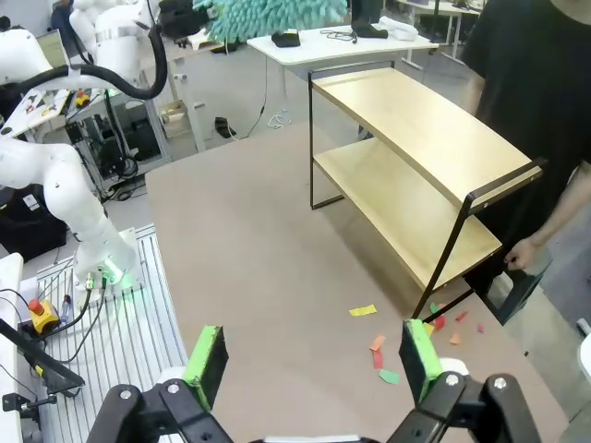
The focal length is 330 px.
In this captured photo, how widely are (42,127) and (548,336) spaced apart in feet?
11.550

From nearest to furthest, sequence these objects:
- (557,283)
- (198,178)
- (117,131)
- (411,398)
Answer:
(411,398), (198,178), (557,283), (117,131)

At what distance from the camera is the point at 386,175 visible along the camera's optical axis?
26.59 inches

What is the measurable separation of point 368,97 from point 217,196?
20.18 inches

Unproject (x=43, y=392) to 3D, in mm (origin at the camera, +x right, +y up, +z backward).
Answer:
(-668, -441, -633)

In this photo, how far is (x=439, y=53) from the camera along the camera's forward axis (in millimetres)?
4258

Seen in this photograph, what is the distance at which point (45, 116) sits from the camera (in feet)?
5.322

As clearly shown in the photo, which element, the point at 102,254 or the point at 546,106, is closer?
the point at 546,106

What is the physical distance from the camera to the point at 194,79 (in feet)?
11.845

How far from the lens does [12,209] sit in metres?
1.530

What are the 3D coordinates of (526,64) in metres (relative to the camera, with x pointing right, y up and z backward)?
(0.512, 0.359, -0.535)

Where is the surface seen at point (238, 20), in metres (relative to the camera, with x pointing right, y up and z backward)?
(-0.080, 0.306, -0.422)

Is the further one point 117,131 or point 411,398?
point 117,131

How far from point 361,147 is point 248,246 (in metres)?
0.351

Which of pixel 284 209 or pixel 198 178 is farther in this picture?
pixel 198 178

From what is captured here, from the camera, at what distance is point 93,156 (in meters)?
2.042

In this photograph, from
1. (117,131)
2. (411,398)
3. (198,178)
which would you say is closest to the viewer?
(411,398)

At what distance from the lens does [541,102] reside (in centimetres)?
54.1

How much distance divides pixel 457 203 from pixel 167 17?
0.535 meters

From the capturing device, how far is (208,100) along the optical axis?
3.169 meters

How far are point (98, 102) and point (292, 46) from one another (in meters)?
1.267

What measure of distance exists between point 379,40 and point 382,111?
1.750m

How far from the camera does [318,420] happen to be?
505 millimetres
